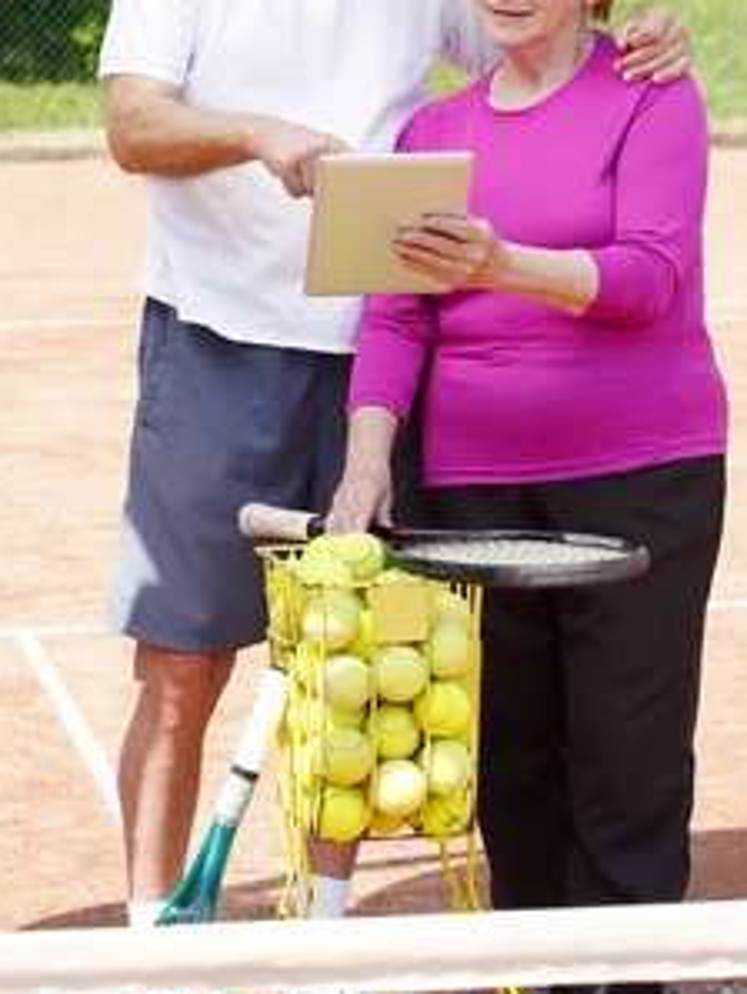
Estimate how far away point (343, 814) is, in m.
7.671
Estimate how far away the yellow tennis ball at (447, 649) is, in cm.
776.7
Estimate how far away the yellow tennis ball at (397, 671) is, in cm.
761.9
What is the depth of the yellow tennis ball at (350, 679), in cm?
755.6
